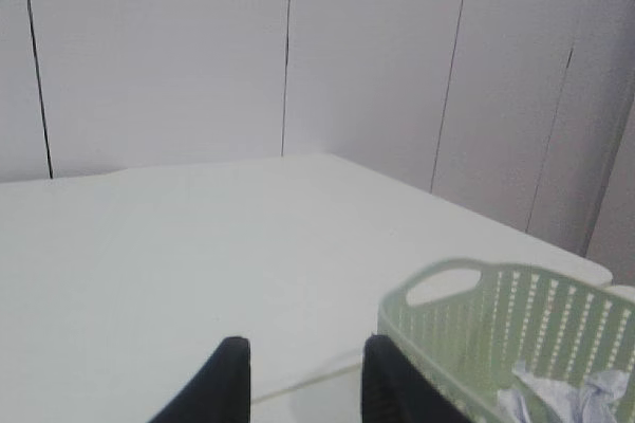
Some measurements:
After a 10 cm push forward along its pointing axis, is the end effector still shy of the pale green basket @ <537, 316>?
Yes.
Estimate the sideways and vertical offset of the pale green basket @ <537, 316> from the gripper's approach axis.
157 mm to the right / 103 mm down.
